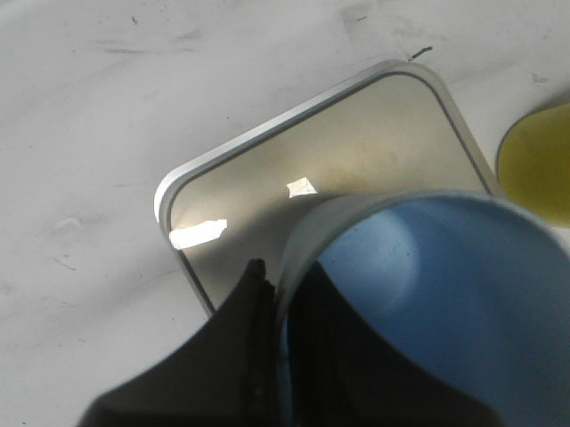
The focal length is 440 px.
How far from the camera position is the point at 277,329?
93mm

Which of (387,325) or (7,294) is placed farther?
(7,294)

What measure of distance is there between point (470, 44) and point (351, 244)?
138 millimetres

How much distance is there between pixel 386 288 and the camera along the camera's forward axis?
183mm

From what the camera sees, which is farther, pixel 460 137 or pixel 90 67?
pixel 90 67

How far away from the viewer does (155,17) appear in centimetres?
22.6

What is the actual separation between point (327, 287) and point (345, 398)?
0.143 feet

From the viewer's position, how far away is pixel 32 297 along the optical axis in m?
0.217

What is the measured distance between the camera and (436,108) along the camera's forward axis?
197 mm

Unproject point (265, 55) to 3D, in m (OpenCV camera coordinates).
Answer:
(-0.010, -0.072, 0.229)

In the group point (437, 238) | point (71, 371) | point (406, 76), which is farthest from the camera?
point (71, 371)

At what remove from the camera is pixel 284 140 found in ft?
0.620

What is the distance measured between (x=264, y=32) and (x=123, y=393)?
0.203 metres

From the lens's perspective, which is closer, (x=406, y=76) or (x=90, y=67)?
(x=406, y=76)

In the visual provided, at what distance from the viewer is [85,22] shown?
22.3 centimetres

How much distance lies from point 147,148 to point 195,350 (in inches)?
6.47

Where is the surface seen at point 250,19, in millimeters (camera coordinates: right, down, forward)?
(-18, -91, 229)

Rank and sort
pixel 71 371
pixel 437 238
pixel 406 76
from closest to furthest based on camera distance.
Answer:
pixel 437 238
pixel 406 76
pixel 71 371

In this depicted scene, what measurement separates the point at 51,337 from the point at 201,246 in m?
0.098

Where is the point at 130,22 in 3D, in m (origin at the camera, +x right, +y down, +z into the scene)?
(-0.079, -0.087, 0.225)

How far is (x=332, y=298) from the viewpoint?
0.099 m

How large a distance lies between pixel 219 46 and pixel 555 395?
0.201 metres

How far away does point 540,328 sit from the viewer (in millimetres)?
134
